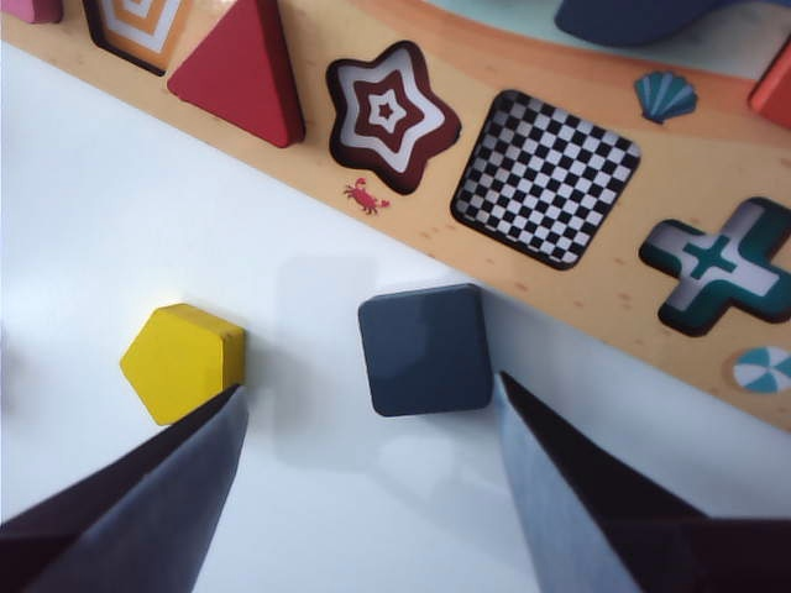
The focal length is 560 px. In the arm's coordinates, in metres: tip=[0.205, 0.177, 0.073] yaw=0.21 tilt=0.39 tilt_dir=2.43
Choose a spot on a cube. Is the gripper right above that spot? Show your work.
Cube: pixel (428, 350)
Spot straight below the gripper: (382, 381)
Gap right in the image ~ 0.012 m
Gap up in the image ~ 0.010 m
Image right, in the arm's axes = (cos(yaw), sin(yaw)) = (cos(0.21), sin(0.21)) = (0.978, 0.208)
Image up, in the arm's axes = (-sin(yaw), cos(yaw)) = (-0.208, 0.978)
Move = gap right * image right + gap up * image up = 0.012 * (0.978, 0.208) + 0.010 * (-0.208, 0.978) = (0.010, 0.012) m
New position = tip + move = (0.205, 0.177) + (0.010, 0.012) = (0.215, 0.189) m
Distance to move = sqrt(0.010**2 + 0.012**2) = 0.016 m
Lined up (within 0.02 m)? 0.016 < 0.02, so yes
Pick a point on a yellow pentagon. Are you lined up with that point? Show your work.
Yellow pentagon: pixel (183, 362)
Spot straight below the gripper: (382, 381)
Gap right in the image ~ -0.059 m
Gap up in the image ~ -0.003 m
Image right, in the arm's axes = (cos(yaw), sin(yaw)) = (cos(0.21), sin(0.21)) = (0.978, 0.208)
Image up, in the arm's axes = (-sin(yaw), cos(yaw)) = (-0.208, 0.978)
Move = gap right * image right + gap up * image up = -0.059 * (0.978, 0.208) + (-0.003) * (-0.208, 0.978) = (-0.057, -0.015) m
New position = tip + move = (0.205, 0.177) + (-0.057, -0.015) = (0.148, 0.162) m
Distance to move = sqrt((-0.057)**2 + (-0.015)**2) = 0.059 m
Lined up (within 0.02 m)? 0.059 >= 0.02, so no
